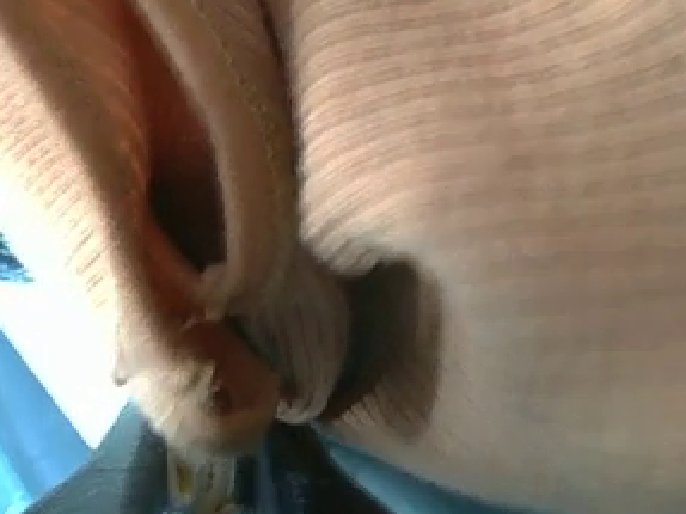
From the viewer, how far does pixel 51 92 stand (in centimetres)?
9.2

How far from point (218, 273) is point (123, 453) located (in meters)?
0.028

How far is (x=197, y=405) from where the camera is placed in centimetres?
9.9

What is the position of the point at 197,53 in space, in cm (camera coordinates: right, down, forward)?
(-1.4, -1.9, 8.9)

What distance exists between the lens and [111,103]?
94 mm

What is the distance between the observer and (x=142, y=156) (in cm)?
9.8

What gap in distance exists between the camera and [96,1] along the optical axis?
91mm

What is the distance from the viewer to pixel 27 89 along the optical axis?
0.306ft

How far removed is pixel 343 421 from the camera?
115mm

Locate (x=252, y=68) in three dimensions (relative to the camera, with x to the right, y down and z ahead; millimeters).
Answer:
(-9, -18, 91)

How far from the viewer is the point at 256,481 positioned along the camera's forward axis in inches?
4.88

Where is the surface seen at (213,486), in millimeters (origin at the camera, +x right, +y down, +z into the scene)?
(-17, 30, 119)

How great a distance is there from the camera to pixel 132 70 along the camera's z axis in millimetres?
95
